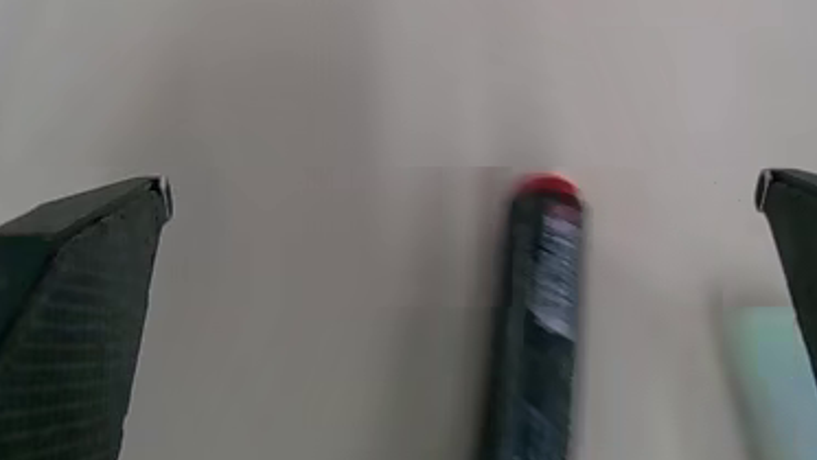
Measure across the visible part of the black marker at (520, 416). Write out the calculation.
Actual span ≈ 1.4 cm
Opposite edges: (484, 414), (569, 420)
Span in the image = √((569 − 484)² + (420 − 414)²) = 85 px
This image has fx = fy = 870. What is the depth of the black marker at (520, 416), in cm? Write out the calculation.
Depth = focal length × actual span ÷ span in the image = 870 × 1.4 ÷ 85 = 14.3 cm
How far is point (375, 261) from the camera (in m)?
0.18
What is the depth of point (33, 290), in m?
0.07
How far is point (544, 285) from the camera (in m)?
0.16
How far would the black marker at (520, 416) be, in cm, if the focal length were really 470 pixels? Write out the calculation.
Depth = focal length × actual span ÷ span in the image = 470 × 1.4 ÷ 85 = 7.7 cm
